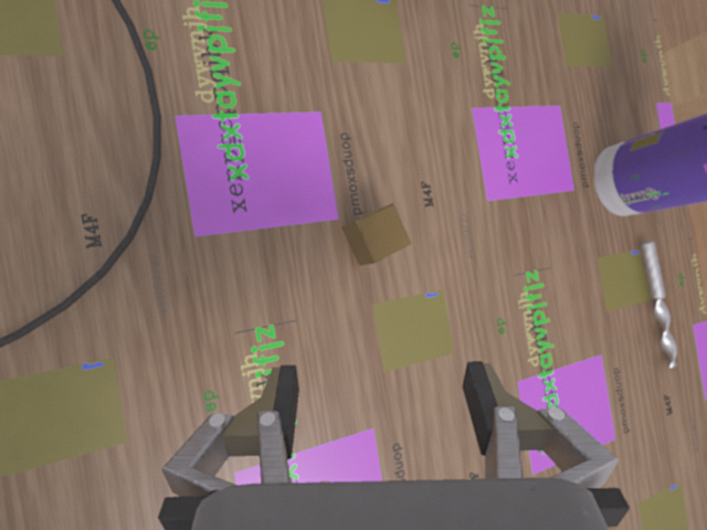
The side of the gripper that the surface at (523, 18) is on is the right.
Looking at the block and the drill bit, the one closer to the robot's fingers is the block.
The horizontal offset in the image from the tool tip to the surface at (601, 199) is 180 millimetres to the right.
The left-right offset of the surface at (20, 402) with respect to the end effector is 156 millimetres to the left.
